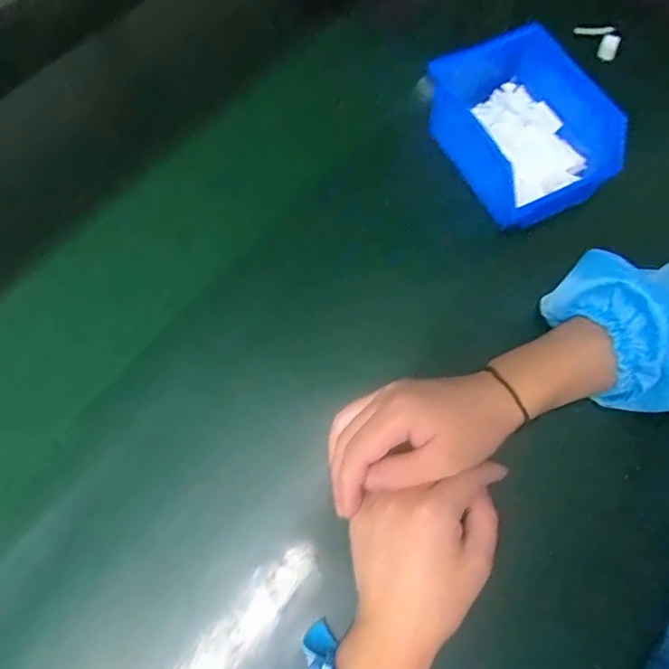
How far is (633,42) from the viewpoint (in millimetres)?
509

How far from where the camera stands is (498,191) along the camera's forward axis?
408 mm

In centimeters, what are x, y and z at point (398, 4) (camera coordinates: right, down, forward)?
(6.5, -33.7, 54.0)

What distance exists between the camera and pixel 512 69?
0.44 meters

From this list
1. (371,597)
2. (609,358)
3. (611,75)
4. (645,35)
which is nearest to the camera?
(371,597)

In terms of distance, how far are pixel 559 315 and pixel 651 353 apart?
0.07 m

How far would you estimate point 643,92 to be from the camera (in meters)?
0.58

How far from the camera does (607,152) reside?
0.41m

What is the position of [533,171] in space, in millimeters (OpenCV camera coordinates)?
(171, -140, 454)

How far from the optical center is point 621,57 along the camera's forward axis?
0.54 meters

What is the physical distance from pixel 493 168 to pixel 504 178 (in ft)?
0.05

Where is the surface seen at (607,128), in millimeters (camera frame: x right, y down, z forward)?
(210, -158, 407)

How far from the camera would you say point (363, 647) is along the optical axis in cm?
29.8

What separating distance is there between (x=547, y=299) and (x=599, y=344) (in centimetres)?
5.8

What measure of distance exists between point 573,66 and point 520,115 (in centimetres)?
5.2

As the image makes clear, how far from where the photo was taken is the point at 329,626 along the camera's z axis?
0.34 metres

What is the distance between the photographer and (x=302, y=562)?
13.76 inches

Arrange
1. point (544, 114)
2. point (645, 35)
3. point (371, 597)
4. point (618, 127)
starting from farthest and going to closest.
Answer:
point (645, 35), point (544, 114), point (618, 127), point (371, 597)

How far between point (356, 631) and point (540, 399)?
7.52 inches

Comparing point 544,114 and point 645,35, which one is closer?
point 544,114

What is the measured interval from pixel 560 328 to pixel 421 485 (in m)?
0.15

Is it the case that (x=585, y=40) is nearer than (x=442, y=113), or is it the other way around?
(x=442, y=113)

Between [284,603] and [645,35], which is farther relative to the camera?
[645,35]
